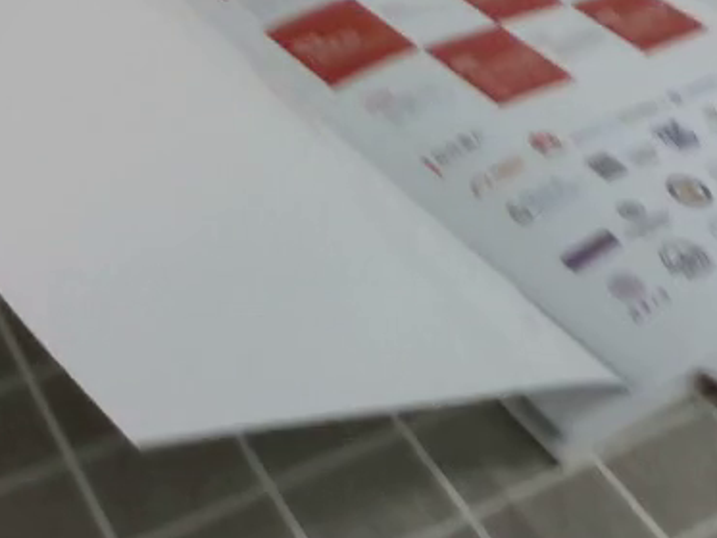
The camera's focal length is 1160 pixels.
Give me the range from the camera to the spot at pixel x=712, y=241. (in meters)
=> 0.391
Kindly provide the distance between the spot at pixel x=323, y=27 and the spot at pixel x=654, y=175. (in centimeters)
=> 14.6
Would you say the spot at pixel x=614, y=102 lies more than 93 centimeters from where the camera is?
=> no
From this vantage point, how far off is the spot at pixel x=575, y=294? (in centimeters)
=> 37.1
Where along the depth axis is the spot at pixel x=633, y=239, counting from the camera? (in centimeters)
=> 39.0
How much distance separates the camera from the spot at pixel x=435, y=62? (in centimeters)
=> 45.8
